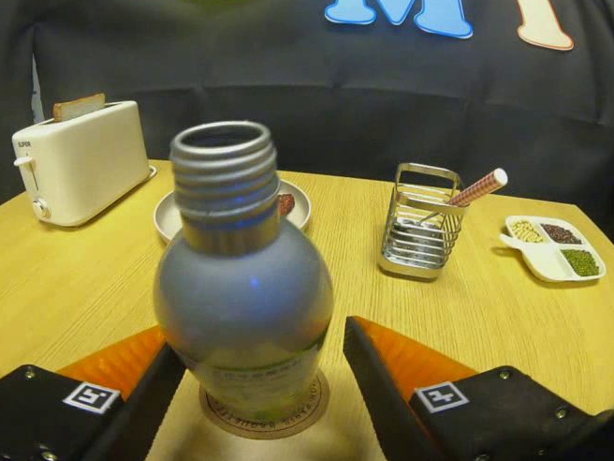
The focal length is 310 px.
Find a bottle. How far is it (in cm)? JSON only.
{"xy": [241, 297], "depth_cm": 7.6}
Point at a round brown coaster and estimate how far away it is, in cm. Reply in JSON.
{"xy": [254, 430], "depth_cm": 13.7}
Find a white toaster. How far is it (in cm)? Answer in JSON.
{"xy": [80, 154], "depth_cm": 36.4}
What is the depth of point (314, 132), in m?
0.609
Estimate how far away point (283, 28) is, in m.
0.524
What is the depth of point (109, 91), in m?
0.690
